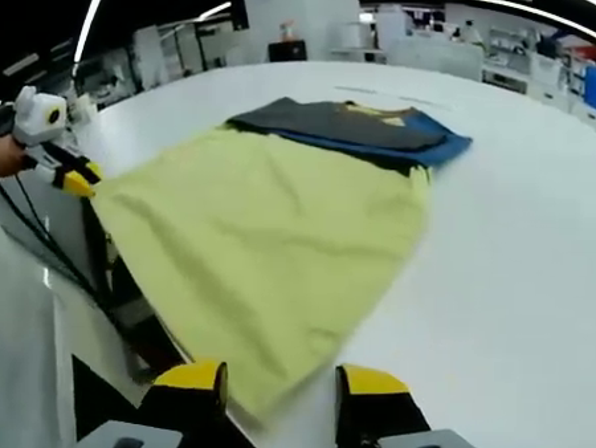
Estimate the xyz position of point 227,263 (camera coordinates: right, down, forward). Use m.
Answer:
(-0.045, 0.025, 0.174)

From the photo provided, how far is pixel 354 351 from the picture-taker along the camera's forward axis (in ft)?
0.388

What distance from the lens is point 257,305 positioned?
0.143 metres

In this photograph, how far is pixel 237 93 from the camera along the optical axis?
705 mm

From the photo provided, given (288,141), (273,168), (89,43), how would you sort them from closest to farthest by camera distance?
(273,168) → (288,141) → (89,43)

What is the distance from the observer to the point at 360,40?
2.278 metres

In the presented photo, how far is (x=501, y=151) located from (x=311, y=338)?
0.341 metres

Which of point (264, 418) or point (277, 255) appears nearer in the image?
point (264, 418)

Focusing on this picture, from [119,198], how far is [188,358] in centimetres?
23.4

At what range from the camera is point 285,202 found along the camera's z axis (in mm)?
224

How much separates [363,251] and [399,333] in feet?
0.200

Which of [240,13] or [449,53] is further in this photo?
[240,13]

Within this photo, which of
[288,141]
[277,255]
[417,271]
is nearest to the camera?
[417,271]

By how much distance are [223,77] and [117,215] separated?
1103 mm

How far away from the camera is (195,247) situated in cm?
19.2

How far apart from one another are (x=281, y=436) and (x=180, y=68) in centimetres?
603.2

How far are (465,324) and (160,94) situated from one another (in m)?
1.348

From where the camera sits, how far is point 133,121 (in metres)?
0.686

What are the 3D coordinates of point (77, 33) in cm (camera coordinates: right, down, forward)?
(-419.8, -386.7, 325.1)

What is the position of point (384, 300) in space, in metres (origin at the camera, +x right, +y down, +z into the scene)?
(0.047, 0.040, 0.141)

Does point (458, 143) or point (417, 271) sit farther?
point (458, 143)

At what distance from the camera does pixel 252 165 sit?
292 mm

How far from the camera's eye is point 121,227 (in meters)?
0.233
